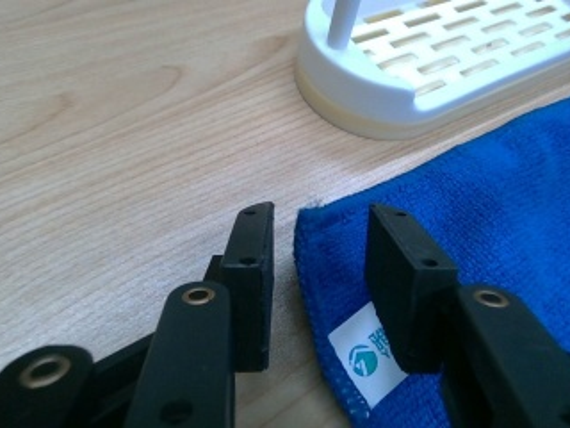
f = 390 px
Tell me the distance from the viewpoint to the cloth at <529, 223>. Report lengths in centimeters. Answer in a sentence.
From the lens, the cloth at <529, 223> is about 13.3cm away.
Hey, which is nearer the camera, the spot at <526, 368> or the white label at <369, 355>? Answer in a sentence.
Of the spot at <526, 368> and the white label at <369, 355>, the camera is closer to the spot at <526, 368>.
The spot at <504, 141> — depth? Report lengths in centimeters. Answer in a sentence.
From the viewpoint of this photo, the spot at <504, 141> is 14.9cm away.
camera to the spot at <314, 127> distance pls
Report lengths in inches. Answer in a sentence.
The distance between the lens and the spot at <314, 127> is 5.8in.
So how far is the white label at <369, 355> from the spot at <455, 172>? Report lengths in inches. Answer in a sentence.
In the real scene, the white label at <369, 355> and the spot at <455, 172> are separated by 2.9in, point to point.
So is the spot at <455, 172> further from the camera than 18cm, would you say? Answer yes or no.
no
